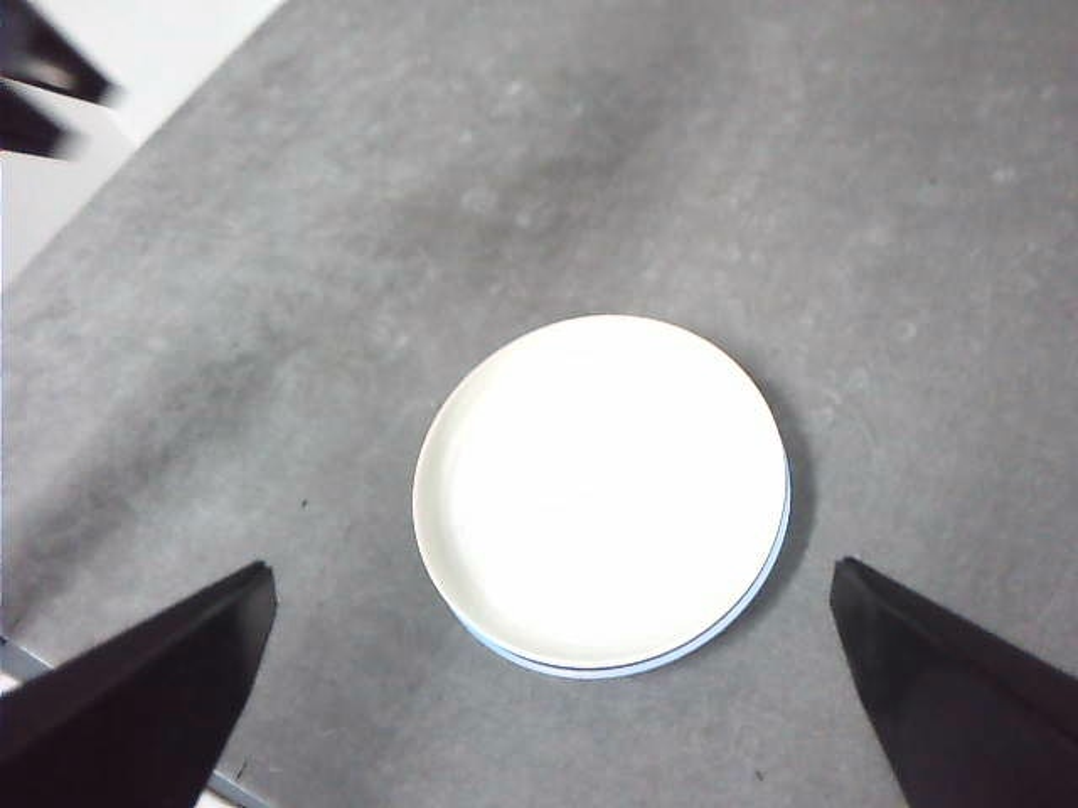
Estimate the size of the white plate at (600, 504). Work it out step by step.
Actual size ≈ 20.2 cm
Edges: (434, 580), (768, 413)
Apparent size = √((768 - 434)² + (580 - 413)²) = 373 px
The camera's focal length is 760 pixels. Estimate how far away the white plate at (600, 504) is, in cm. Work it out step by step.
Depth = focal length · actual size / apparent size = 760 · 20.2 / 373 = 41.2 cm
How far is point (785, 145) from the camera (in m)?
0.558
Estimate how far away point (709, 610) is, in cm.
37.4
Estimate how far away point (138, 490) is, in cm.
54.2
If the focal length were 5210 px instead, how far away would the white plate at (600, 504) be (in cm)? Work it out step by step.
Depth = focal length · actual size / apparent size = 5210 · 20.2 / 373 = 282.2 cm
